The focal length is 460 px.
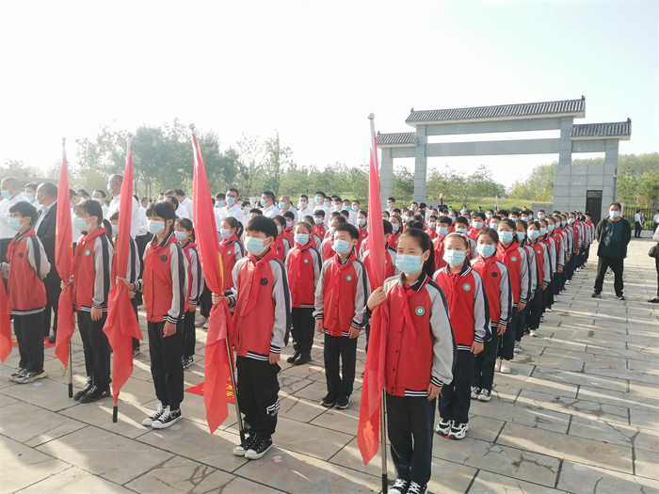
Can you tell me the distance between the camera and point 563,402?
14.9 ft

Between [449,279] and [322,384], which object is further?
[322,384]

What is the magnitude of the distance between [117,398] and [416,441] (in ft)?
8.55

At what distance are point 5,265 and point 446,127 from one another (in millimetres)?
22521

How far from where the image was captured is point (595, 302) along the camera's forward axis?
941cm

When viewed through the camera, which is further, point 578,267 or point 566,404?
point 578,267

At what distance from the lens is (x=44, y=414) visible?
13.4 feet

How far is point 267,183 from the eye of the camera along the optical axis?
1217 inches

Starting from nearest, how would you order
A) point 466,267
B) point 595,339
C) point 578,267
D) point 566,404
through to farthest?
1. point 466,267
2. point 566,404
3. point 595,339
4. point 578,267

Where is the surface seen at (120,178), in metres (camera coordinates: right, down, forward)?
(-2.92, -0.96, 6.37)

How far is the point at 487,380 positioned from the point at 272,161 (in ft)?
90.7

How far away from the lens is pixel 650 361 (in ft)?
18.9

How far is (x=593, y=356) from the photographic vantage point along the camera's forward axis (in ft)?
19.7

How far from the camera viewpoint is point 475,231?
9180 millimetres

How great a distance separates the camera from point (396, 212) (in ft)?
35.1

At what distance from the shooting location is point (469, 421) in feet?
13.5

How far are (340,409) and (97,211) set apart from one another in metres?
3.09

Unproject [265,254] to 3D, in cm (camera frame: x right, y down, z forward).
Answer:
(-50, 6, 359)

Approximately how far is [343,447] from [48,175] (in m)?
69.8

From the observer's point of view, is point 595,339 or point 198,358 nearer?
point 198,358

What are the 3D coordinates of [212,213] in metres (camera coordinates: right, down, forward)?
(-0.93, -0.27, 3.64)

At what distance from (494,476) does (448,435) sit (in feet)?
1.96

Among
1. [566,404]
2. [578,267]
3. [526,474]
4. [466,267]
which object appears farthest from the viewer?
[578,267]
